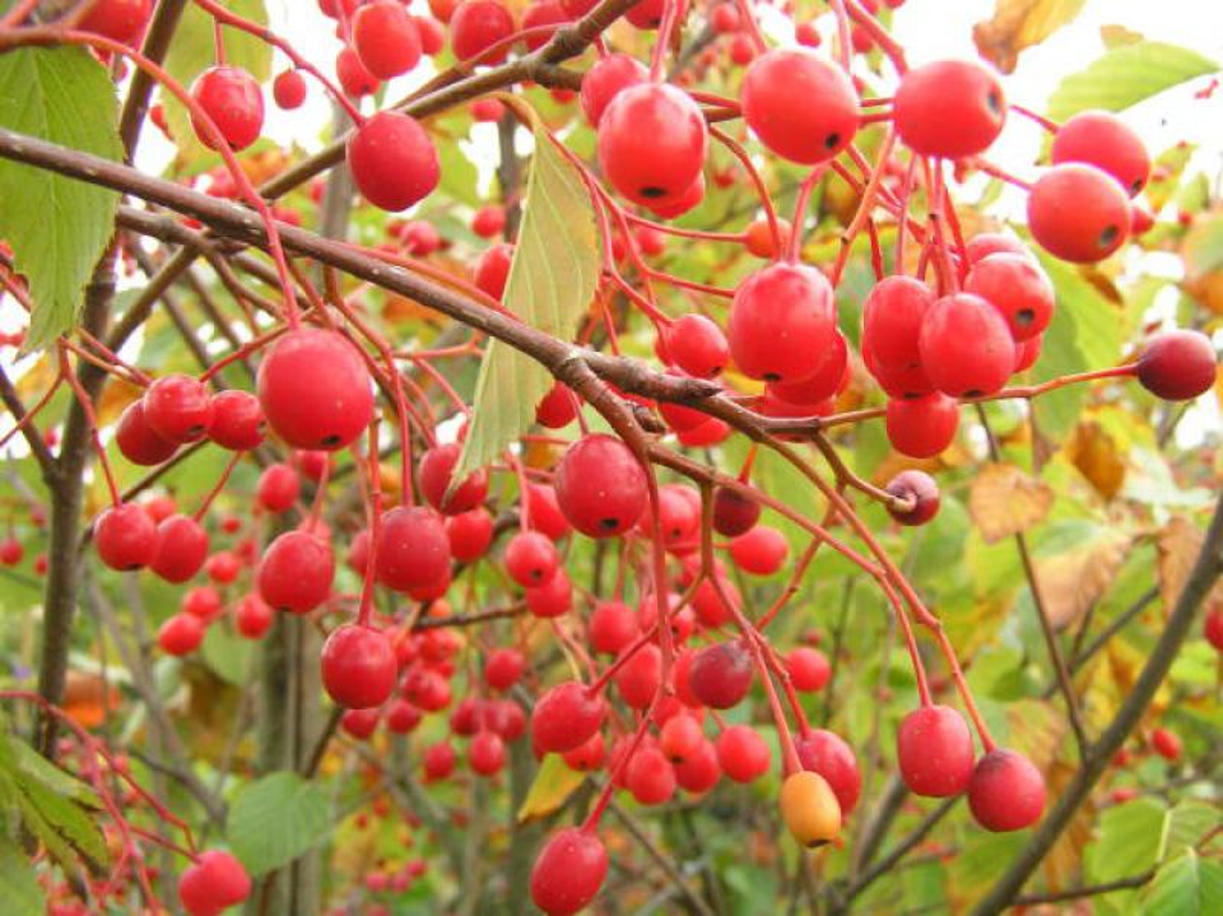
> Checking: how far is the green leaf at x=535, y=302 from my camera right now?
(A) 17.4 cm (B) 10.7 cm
A
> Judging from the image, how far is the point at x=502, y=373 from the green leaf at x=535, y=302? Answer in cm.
1.0 cm
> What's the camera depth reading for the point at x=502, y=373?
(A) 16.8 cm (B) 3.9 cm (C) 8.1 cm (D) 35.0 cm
A
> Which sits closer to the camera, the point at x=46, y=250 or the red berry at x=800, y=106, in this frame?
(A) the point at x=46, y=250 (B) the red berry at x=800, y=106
B
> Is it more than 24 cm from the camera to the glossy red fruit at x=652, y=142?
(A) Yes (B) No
B
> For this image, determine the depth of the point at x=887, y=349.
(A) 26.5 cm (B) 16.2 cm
B
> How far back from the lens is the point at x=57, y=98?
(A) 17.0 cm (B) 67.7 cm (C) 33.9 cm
A
